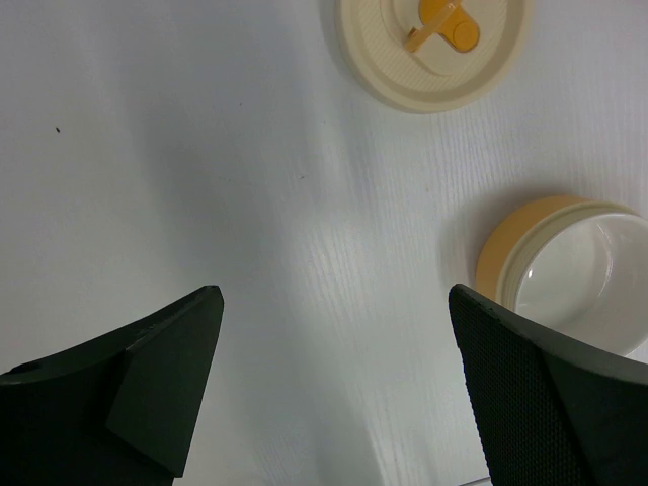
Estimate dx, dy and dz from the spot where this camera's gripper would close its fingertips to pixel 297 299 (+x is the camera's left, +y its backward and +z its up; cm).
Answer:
(2.4, -13.4, -2.1)

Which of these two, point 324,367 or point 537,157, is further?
point 324,367

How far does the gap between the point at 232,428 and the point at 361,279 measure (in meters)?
0.156

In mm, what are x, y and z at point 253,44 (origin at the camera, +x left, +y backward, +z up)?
(45, -236, 120)

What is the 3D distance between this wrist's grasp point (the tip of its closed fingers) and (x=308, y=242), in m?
0.127

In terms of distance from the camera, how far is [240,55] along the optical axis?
0.777 ft

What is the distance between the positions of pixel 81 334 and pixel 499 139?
319mm

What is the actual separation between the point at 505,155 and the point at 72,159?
0.927 feet

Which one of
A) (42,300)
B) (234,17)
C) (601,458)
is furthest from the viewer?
(42,300)

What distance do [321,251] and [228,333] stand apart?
0.090m

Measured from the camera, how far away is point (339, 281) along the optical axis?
284 mm

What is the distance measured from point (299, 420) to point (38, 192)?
0.799 feet

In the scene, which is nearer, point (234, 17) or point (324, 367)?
point (234, 17)

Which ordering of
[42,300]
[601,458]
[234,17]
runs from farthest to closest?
[42,300]
[234,17]
[601,458]

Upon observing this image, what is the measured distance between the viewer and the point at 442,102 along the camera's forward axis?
0.806ft

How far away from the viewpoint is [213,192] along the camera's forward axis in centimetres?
25.8

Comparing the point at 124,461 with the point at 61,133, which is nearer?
the point at 124,461

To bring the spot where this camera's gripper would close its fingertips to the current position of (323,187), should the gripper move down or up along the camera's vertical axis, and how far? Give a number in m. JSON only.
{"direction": "up", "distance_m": 0.056}

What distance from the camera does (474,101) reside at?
0.810ft

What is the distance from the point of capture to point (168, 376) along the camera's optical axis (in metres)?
0.104

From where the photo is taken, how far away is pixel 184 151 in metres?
0.249

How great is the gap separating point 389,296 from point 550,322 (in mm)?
126

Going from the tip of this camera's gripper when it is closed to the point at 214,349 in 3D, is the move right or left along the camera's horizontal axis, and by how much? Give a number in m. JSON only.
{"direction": "left", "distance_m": 0.042}

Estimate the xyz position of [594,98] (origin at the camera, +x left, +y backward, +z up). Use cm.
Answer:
(-18.1, -26.6, 9.9)

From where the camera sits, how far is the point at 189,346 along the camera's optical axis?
119mm

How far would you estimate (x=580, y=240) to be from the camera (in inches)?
11.02

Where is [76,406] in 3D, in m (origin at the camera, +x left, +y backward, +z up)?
(0.044, -0.068, -0.029)
